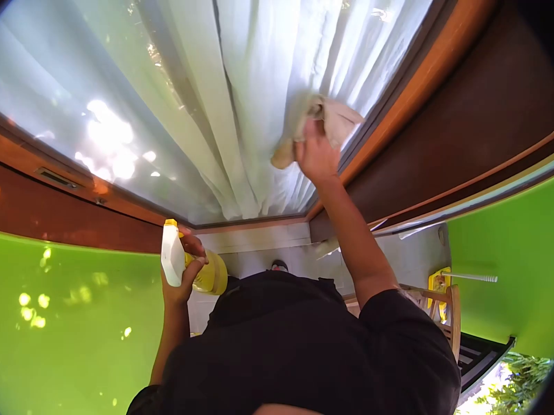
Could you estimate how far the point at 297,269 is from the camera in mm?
1278

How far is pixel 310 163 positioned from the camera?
39.0cm

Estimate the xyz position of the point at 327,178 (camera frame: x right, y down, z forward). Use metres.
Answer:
(0.097, -0.055, 0.400)

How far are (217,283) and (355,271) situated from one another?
10.66 inches

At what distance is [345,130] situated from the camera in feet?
1.040

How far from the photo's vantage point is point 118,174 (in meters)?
0.475

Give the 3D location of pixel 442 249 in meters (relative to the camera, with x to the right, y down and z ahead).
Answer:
(1.363, 0.325, 1.338)

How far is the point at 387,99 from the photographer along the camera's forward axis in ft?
0.928

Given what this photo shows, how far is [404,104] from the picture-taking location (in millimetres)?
268

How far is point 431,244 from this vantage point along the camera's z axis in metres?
1.385

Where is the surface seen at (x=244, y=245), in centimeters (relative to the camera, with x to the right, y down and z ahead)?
(-20.2, 23.4, 130.1)

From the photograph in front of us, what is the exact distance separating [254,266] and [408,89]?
3.982ft

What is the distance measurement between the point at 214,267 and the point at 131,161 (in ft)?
1.371

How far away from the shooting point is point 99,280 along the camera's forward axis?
552 mm

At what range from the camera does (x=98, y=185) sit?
1.345 feet
